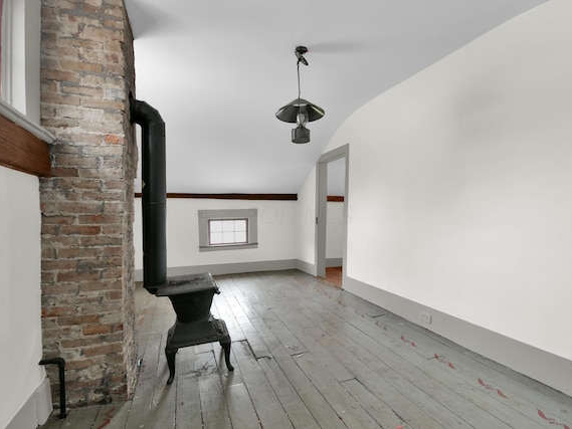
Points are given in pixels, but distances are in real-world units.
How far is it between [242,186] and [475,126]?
3580 mm

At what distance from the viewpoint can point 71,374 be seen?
1.63 metres

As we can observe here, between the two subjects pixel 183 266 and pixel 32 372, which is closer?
pixel 32 372

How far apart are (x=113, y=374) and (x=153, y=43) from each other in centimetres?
247

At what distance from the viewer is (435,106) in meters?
2.64

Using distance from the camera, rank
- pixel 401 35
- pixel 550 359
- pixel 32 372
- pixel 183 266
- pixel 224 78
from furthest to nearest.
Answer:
pixel 183 266 → pixel 224 78 → pixel 401 35 → pixel 550 359 → pixel 32 372

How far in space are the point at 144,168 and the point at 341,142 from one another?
2971 mm

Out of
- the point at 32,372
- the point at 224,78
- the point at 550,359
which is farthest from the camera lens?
the point at 224,78

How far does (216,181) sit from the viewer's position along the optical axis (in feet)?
15.3

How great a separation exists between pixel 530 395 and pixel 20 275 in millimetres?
3077

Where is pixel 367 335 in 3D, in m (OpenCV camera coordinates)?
(0.80, 1.18, 2.62)

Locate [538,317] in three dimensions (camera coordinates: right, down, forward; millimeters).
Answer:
(1795, 737, 1902)

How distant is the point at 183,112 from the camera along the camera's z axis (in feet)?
10.8

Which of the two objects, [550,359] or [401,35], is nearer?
[550,359]

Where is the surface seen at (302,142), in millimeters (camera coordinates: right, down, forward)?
(156, -690, 2577)

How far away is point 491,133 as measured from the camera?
217 cm

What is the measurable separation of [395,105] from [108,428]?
3.68 meters

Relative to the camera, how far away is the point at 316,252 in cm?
480

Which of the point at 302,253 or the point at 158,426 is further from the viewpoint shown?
the point at 302,253

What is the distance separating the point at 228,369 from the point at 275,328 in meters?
0.81

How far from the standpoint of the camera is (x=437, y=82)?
261 cm

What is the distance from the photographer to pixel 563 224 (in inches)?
69.8

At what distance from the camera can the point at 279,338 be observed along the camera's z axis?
2586mm
